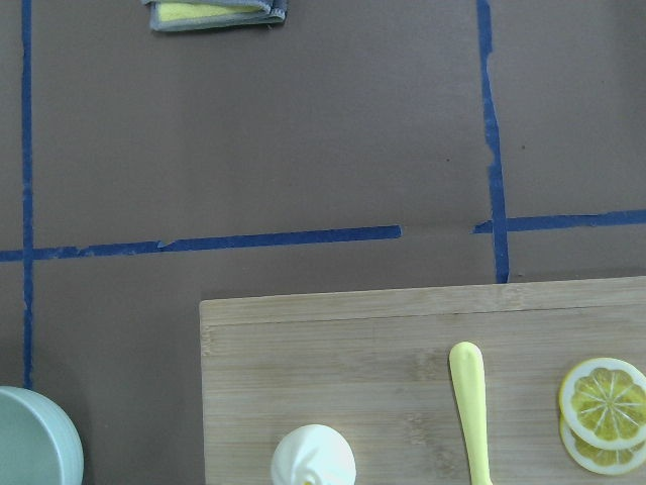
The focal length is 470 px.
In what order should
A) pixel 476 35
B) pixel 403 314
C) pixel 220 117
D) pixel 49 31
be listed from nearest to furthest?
pixel 403 314 → pixel 476 35 → pixel 220 117 → pixel 49 31

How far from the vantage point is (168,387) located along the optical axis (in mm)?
382

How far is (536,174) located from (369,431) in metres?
0.23

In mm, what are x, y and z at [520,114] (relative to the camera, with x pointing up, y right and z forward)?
(95, 148, 353)

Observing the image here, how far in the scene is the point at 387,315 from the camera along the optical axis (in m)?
0.34

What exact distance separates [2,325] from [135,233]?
0.15 metres

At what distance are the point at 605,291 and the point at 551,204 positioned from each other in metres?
0.07

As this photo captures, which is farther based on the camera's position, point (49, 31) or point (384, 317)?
point (49, 31)

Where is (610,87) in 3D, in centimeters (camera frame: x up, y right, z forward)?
(11.4, 21.1, 34.4)

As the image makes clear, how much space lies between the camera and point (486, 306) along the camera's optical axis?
33.1cm

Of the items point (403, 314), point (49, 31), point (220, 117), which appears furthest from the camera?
point (49, 31)

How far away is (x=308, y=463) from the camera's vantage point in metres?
0.31

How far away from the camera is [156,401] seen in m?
0.38

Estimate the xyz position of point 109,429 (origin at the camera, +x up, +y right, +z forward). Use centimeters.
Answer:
(-15.7, -17.8, 38.7)

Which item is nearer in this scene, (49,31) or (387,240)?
(387,240)

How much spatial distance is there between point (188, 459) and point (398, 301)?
0.21 m

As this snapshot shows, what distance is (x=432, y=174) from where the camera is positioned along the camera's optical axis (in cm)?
36.0

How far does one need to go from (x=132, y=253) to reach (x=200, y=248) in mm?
61

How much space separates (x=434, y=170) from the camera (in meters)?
0.36

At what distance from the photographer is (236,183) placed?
1.262 feet

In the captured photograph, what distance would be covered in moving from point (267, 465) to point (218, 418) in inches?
1.99

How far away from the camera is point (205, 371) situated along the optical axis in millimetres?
360
